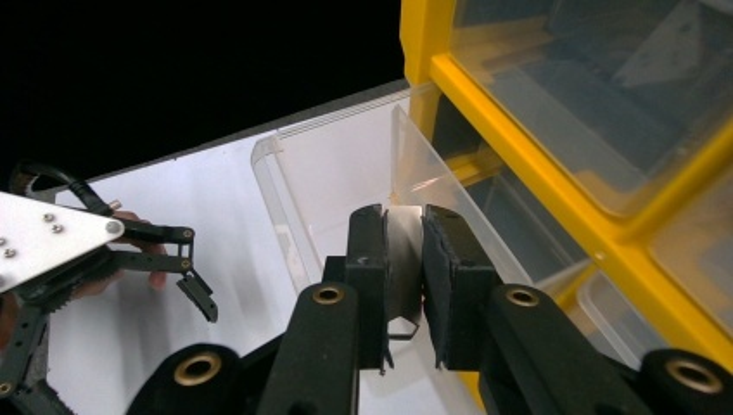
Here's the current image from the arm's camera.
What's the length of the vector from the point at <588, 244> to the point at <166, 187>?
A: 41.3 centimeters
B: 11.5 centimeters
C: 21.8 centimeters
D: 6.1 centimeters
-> A
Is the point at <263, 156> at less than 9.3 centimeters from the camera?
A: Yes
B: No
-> B
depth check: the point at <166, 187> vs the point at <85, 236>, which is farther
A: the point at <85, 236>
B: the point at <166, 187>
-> B
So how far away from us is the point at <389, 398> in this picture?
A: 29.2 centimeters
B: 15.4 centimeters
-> A
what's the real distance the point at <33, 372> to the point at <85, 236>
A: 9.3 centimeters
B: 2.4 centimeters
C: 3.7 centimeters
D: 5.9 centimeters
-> A
